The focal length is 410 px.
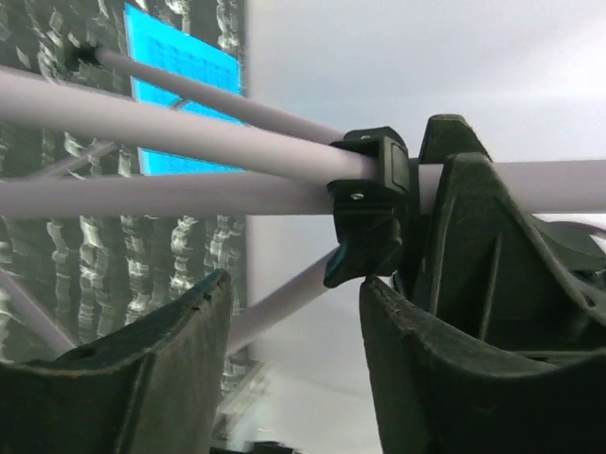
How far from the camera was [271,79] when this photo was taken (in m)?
0.782

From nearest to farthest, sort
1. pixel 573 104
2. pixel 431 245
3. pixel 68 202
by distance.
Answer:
1. pixel 431 245
2. pixel 68 202
3. pixel 573 104

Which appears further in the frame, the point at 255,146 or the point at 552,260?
the point at 552,260

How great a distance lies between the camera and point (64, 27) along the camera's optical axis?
33.5 cm

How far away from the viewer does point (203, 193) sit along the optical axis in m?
0.164

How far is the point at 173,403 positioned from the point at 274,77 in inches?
30.18

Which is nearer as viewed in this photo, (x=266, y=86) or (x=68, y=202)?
(x=68, y=202)

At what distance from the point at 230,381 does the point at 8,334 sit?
1.426 feet

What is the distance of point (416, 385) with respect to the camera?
8.2 cm

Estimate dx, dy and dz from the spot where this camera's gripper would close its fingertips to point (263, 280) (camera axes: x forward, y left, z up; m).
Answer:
(0.653, 0.074, -0.086)

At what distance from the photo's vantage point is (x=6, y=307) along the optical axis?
0.282 metres

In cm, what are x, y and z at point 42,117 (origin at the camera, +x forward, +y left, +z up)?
(10.6, 6.8, 2.8)

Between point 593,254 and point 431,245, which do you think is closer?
point 431,245

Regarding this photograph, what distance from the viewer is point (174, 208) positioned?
169mm

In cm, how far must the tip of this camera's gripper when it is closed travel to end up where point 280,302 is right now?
3.0

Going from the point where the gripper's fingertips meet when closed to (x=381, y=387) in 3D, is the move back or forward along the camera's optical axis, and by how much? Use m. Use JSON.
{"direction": "back", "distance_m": 0.033}

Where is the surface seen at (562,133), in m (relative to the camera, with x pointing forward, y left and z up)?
(0.676, -0.430, 0.154)

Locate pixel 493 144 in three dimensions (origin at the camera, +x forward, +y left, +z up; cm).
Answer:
(70.0, -32.6, 14.1)

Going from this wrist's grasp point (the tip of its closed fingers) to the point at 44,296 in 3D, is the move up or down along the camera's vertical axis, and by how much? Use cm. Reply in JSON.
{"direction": "down", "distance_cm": 3.5}

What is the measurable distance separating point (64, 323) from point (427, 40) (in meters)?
0.697

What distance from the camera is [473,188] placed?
13.3cm

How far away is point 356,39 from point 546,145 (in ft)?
1.235

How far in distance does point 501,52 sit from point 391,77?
0.604 feet

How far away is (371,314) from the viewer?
0.129m

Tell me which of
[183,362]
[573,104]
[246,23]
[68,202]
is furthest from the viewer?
[246,23]

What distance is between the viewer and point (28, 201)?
0.592 ft

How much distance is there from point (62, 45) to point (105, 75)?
53 mm
